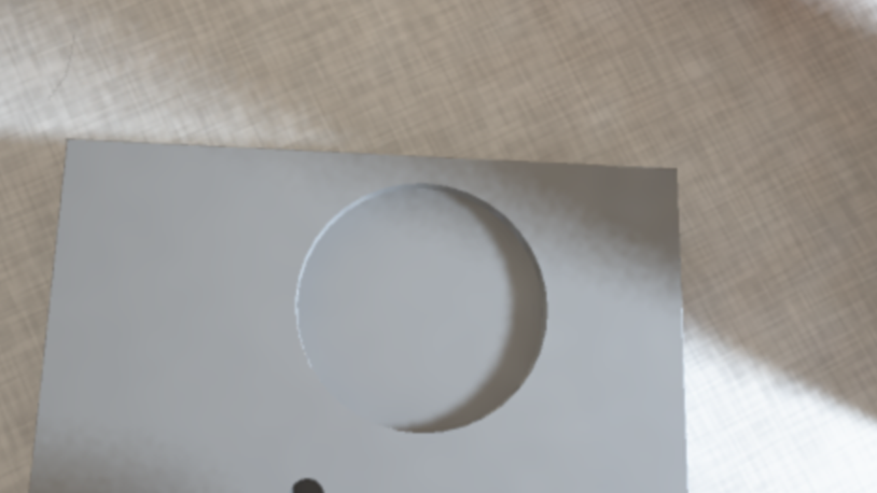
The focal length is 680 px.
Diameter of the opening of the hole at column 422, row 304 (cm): 5.4
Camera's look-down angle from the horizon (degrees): 74
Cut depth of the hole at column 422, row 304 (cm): 0.4
